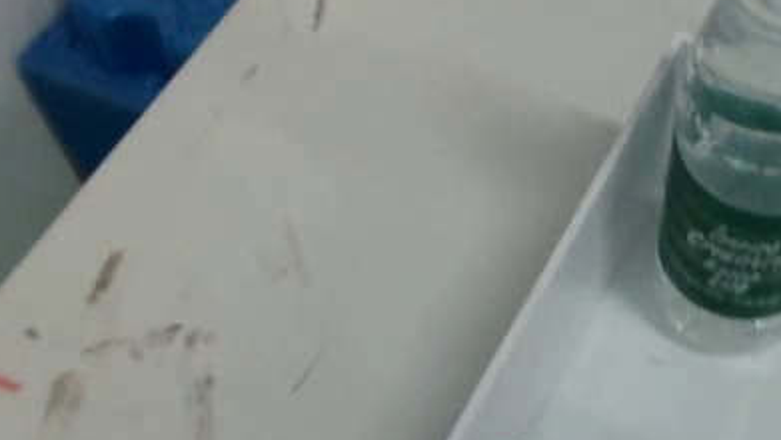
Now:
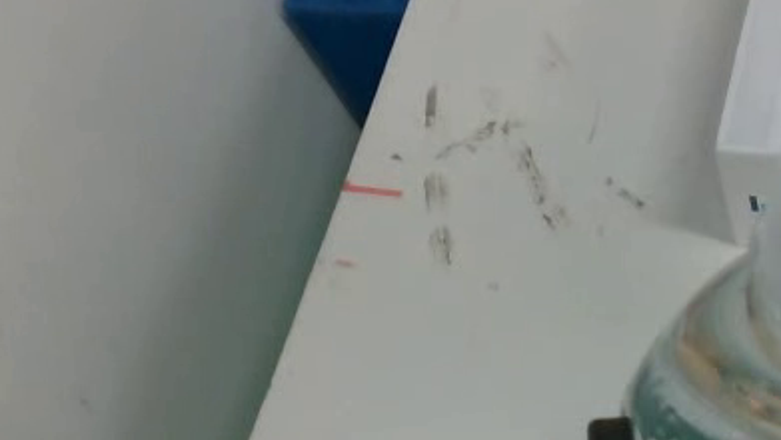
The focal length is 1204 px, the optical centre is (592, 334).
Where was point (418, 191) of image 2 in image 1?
[42, 391]
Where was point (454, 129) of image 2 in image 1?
[123, 318]
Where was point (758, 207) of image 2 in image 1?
out of view
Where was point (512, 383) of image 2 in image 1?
out of view
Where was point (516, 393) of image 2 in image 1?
out of view
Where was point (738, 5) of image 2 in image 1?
[536, 268]
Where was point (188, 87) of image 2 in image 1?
out of view
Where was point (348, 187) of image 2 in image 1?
out of view
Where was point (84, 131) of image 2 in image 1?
out of view
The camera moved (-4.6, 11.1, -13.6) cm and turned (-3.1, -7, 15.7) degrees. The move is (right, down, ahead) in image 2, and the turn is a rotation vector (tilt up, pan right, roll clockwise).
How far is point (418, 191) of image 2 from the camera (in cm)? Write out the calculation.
Match in image 1: (42, 391)
Lens distortion: small
With the camera's turn undone = (42, 391) rotated by (3.1, 7, -15.7) degrees = (236, 446)
Shift in y = 446 - 191 = 255 px
Pixels from centre = 446 - 334 = 112 px
Depth = (focal length * move down - pixels from centre * move ahead) / shift = (1204 * 11.1 - 112 * (-13.6)) / 255 = (13364.4 - (-1523.2)) / 255 = 14887.6 / 255 = 58.4 cm
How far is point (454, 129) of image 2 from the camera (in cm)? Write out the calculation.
Match in image 1: (123, 318)
Lens distortion: small
With the camera's turn undone = (123, 318) rotated by (3.1, 7, -15.7) degrees = (288, 358)
Shift in y = 358 - 129 = 229 px
Pixels from centre = 358 - 334 = 24 px
Depth = (focal length * move down - pixels from centre * move ahead) / shift = (1204 * 11.1 - 24 * (-13.6)) / 229 = (13364.4 - (-326.4)) / 229 = 13690.8 / 229 = 59.8 cm
